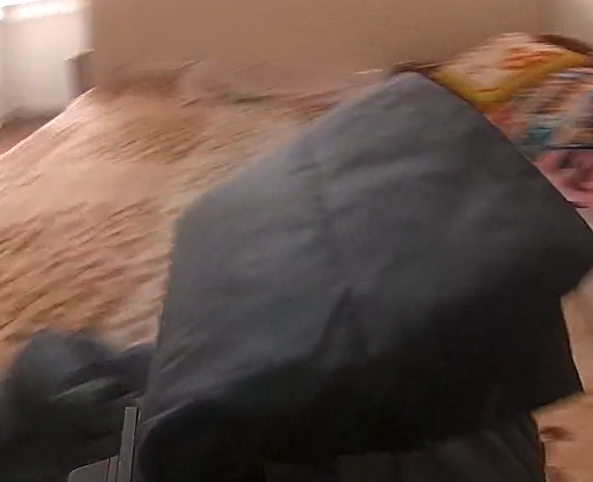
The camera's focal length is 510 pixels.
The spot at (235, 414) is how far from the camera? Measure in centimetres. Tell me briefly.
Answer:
7.7 centimetres.
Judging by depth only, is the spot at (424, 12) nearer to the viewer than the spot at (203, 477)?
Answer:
No.
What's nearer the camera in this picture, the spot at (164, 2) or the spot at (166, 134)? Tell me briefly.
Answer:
Closer: the spot at (166, 134)
